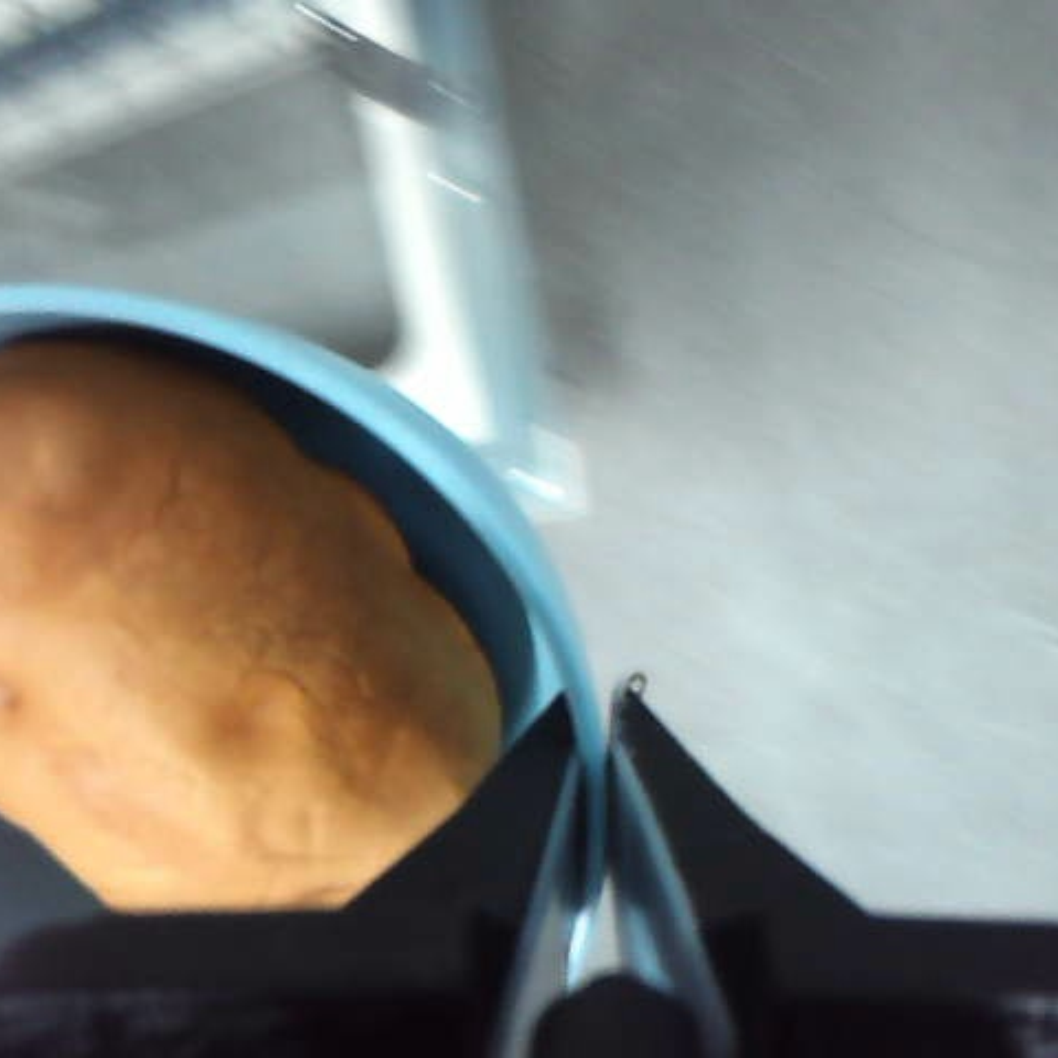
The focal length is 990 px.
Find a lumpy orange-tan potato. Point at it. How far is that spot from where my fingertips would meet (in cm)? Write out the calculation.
Where the fingertips would meet: at (603, 717), depth ≈ 13.4 cm
Lumpy orange-tan potato: at (173, 644), depth ≈ 12.1 cm
Ahead = object depth - fingertip depth = 12.1 - 13.4 = -1.3 cm
Right of the fingertips ≈ -5.2 cm
Down from the fingertips ≈ -1.1 cm
Total distance = √(ahead² + right² + down²) = √((-1.3)² + (-5.2)² + (-1.1)²) = 5.5 cm
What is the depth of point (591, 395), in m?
0.303
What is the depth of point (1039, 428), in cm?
26.1
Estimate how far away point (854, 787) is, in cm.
29.6
